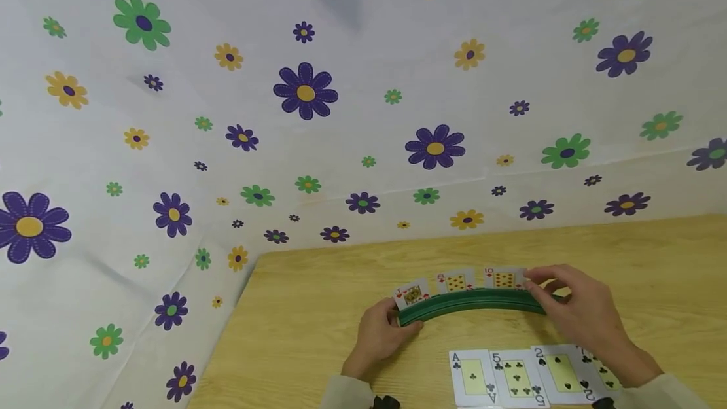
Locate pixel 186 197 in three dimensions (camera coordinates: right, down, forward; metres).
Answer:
(-0.369, -0.017, 0.672)

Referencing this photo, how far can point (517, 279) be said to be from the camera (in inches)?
20.28

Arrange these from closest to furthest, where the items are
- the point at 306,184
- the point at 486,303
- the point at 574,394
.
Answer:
the point at 574,394 < the point at 486,303 < the point at 306,184

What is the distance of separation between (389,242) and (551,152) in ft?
1.264

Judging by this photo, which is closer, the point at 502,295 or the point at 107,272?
the point at 107,272

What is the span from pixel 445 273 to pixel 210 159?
52.7 cm

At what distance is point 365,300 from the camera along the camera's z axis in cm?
66.0

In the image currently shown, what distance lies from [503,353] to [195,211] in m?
0.660

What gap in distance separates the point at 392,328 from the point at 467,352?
0.127 metres

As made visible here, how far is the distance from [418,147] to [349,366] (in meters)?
0.409

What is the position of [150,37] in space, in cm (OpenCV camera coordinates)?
(-30.6, -26.6, 46.6)

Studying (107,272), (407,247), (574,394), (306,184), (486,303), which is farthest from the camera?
(407,247)

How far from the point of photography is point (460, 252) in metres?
0.686

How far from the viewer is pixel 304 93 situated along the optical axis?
0.501 metres

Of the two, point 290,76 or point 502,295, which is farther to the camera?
point 502,295

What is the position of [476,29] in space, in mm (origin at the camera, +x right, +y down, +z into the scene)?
(147, -253, 425)

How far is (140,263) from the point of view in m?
0.548

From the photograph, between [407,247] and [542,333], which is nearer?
[542,333]

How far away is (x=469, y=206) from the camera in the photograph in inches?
25.65

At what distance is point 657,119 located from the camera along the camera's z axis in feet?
1.571

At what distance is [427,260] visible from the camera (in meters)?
0.690

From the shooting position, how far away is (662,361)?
0.422 m

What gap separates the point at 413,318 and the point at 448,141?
1.157 feet
